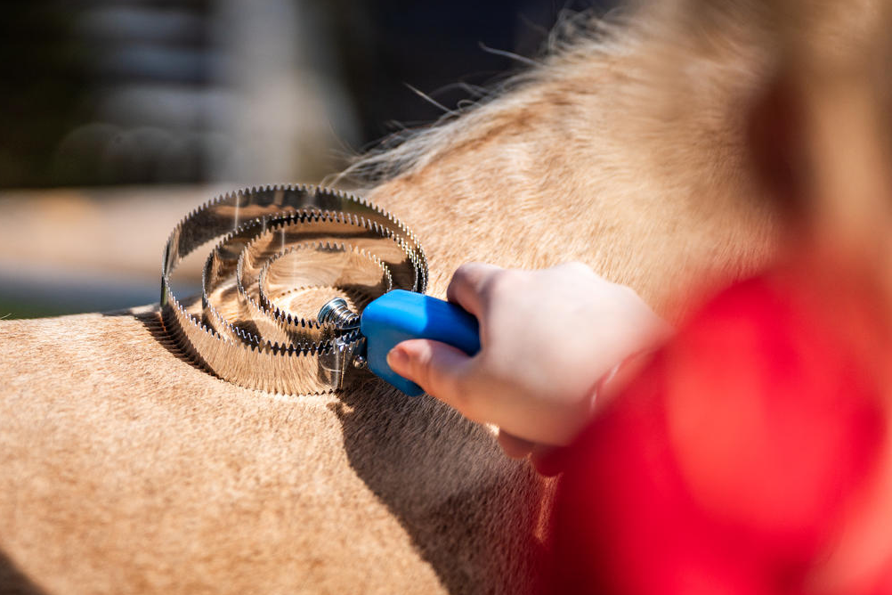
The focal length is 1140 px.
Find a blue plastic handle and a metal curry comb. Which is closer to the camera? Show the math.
Blue plastic handle: at (414, 324), depth ~ 41.4 cm
Metal curry comb: at (304, 290), depth ~ 51.2 cm
Comparison: 41.4 < 51.2
Answer: blue plastic handle
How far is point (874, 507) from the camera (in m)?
0.32
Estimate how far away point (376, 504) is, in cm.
41.9
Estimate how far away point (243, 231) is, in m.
0.52
